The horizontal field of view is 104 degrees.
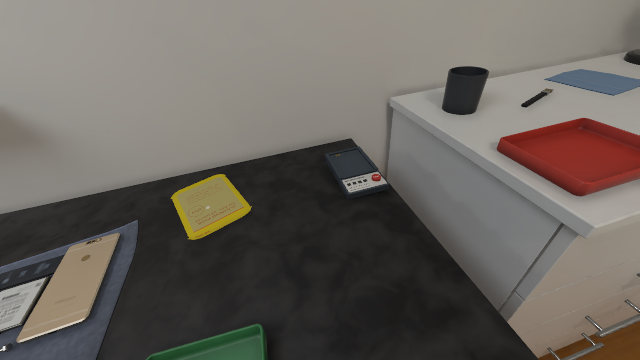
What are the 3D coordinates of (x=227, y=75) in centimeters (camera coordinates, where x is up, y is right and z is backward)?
(21.3, -18.9, -50.9)

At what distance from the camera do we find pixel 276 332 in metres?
0.294

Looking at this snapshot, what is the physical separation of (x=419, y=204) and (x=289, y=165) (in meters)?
0.335

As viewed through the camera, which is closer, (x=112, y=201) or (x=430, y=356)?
(x=430, y=356)

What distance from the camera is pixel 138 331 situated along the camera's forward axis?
0.309 m

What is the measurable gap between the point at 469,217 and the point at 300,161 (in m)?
0.363

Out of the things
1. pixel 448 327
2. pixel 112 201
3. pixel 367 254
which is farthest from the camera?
pixel 112 201

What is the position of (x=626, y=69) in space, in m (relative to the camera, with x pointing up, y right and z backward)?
(0.278, 0.770, -0.627)

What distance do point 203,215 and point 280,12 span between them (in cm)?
40.8

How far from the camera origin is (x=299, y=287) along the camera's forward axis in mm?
336

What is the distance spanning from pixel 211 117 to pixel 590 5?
99.4 centimetres

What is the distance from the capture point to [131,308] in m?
0.333

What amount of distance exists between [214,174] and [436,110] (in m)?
0.510

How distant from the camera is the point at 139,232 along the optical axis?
1.460 feet

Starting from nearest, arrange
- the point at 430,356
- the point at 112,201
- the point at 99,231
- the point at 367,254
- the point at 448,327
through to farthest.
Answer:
1. the point at 430,356
2. the point at 448,327
3. the point at 367,254
4. the point at 99,231
5. the point at 112,201

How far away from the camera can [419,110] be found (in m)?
0.539

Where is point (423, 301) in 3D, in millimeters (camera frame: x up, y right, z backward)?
(-150, 128, -308)

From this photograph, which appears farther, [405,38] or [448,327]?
[405,38]

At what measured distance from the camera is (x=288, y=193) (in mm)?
496

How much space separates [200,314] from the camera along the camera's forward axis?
31.9 centimetres

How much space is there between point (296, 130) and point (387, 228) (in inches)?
13.37

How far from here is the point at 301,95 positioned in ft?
1.882

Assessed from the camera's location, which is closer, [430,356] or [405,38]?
[430,356]
